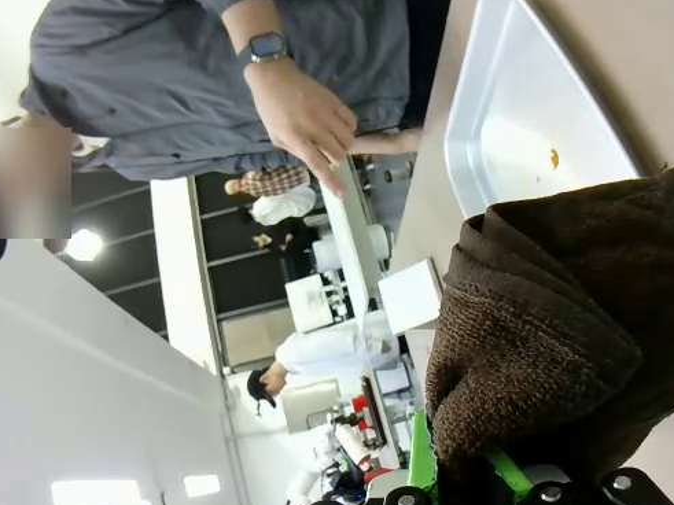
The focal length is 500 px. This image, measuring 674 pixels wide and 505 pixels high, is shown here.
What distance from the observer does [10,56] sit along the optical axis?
9.608ft

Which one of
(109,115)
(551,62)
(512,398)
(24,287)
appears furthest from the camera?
(24,287)

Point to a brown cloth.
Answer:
(581,351)

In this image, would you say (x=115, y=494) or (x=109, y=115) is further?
(x=115, y=494)

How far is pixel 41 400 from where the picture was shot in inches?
92.89

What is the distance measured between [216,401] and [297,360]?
373.1 cm

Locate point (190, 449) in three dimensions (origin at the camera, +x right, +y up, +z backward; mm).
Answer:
(-1468, -1913, -4532)

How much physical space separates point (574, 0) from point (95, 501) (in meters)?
3.163

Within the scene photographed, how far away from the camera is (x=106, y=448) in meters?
2.922

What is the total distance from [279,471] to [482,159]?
244.59 inches

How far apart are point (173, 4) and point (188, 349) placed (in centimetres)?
648.2

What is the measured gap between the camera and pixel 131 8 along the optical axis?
634 mm

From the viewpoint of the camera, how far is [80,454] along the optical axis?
8.376 ft

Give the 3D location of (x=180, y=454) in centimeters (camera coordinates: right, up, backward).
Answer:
(-147.7, -185.4, -424.6)

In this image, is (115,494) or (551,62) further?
(115,494)

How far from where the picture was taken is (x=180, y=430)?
176.77 inches

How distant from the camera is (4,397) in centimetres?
201.9

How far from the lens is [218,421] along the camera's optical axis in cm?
590.7
